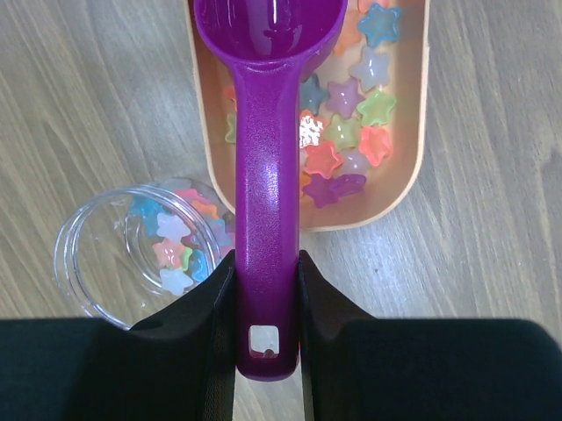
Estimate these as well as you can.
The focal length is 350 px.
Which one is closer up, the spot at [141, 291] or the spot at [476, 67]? the spot at [476, 67]
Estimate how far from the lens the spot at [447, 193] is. about 20.7 centimeters
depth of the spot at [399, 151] about 18.7 centimeters
